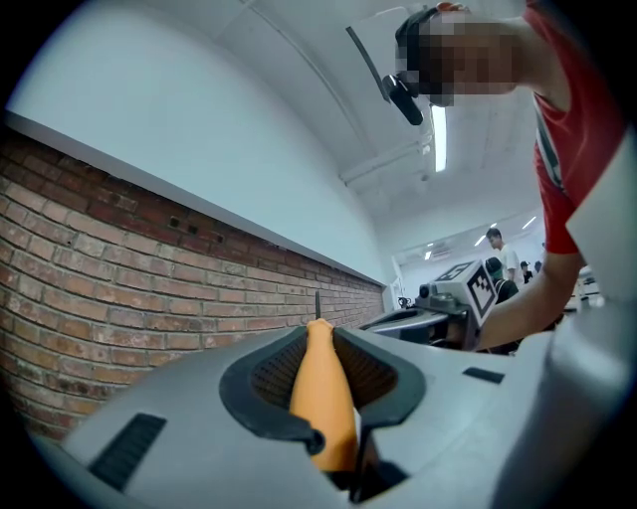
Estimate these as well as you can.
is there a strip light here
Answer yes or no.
yes
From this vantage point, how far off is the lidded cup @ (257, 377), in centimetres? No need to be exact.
I can't tell, because I don't see any lidded cup.
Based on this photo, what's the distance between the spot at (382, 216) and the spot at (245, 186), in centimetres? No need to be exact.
331 centimeters
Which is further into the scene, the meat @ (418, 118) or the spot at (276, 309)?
I don't see the meat anywhere in the frame.
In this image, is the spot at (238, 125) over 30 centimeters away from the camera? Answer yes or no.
yes
